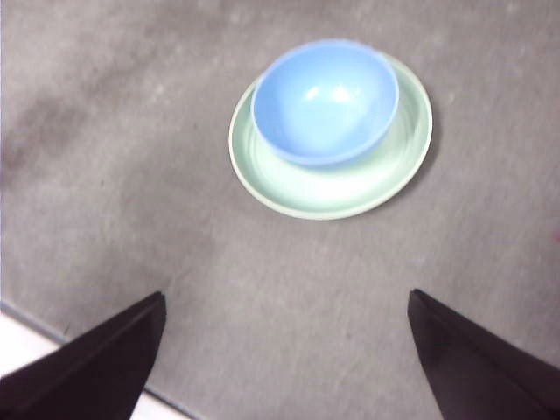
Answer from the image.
<question>How far is the pale strip located at <26, 336> in front of your fingers, counting only the gripper's forward direction? Answer in inches.</question>
<answer>8</answer>
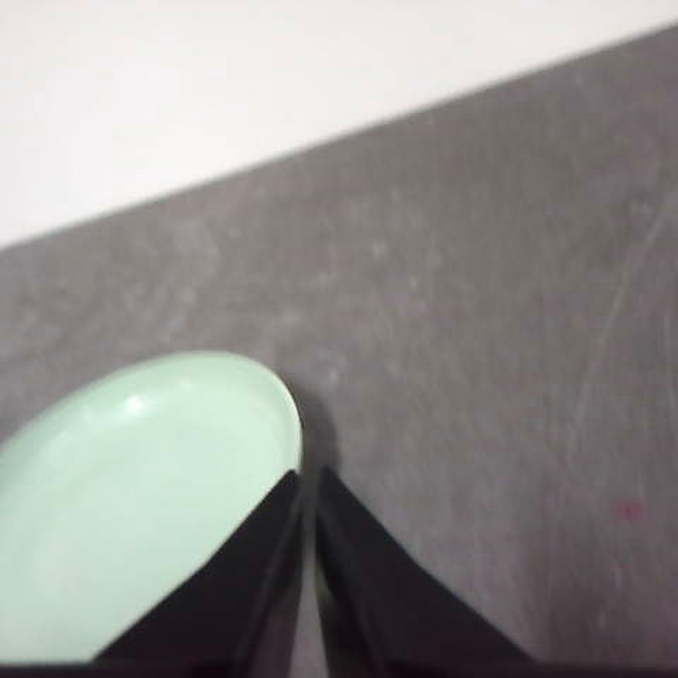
<question>How far is the green plate located at <110, 509> in front of your fingers, counting only the gripper's forward direction? Answer in inches.</question>
<answer>7</answer>
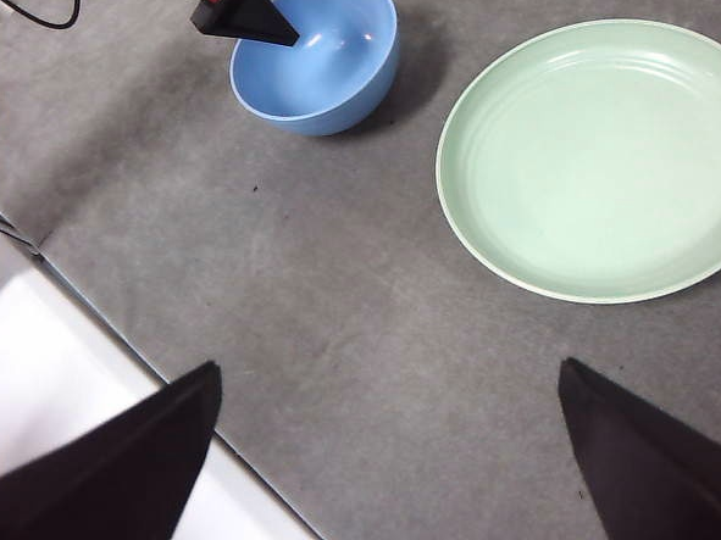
<question>How far is the blue bowl located at <317, 54> in front of your fingers, counting only the gripper's forward direction? Answer in inches.</question>
<answer>15</answer>
